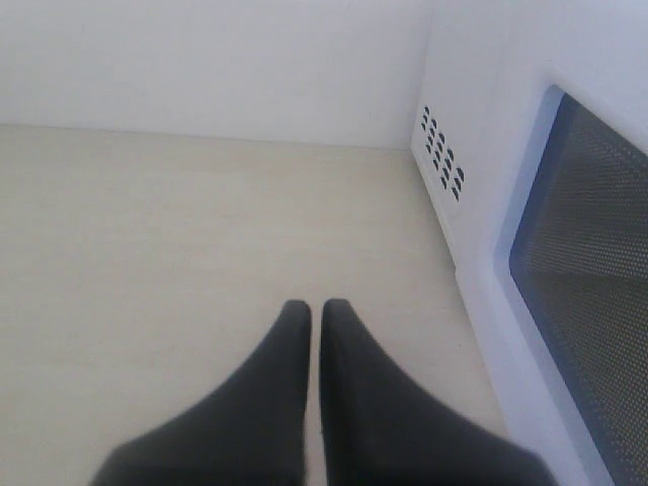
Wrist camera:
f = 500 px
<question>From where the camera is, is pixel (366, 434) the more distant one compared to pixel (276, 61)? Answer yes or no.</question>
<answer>No</answer>
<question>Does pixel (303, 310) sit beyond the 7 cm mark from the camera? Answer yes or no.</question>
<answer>Yes</answer>
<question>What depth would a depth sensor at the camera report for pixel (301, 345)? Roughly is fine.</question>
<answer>That's 9 cm.</answer>
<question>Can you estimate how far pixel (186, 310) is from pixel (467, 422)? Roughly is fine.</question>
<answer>Best guess: 34 cm.</answer>
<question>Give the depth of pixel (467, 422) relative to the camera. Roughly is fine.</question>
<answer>That's 7 cm.</answer>
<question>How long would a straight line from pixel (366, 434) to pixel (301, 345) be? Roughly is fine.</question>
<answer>Roughly 3 cm in a straight line.</answer>
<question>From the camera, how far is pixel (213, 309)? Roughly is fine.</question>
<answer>38 cm.</answer>
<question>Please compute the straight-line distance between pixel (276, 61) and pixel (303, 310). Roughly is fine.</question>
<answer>Somewhere around 53 cm.</answer>
